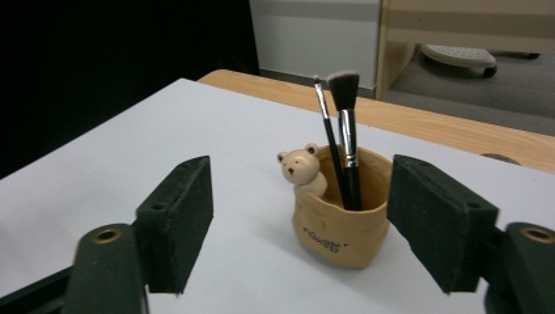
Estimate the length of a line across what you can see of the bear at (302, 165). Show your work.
Physical size ≈ 3.1 cm
Opposite edges: (297, 149), (310, 191)
Size in the image = √((310 - 297)² + (191 - 149)²) = 44 px
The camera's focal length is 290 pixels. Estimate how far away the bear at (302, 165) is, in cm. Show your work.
Distance from the camera = focal length · physical size / size in the image = 290 · 3.1 / 44 = 20.4 cm
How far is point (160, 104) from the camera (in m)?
0.512
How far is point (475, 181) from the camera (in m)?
0.285
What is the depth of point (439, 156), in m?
0.319
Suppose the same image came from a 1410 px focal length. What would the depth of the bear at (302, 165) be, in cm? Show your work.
Distance from the camera = focal length · physical size / size in the image = 1410 · 3.1 / 44 = 99.3 cm
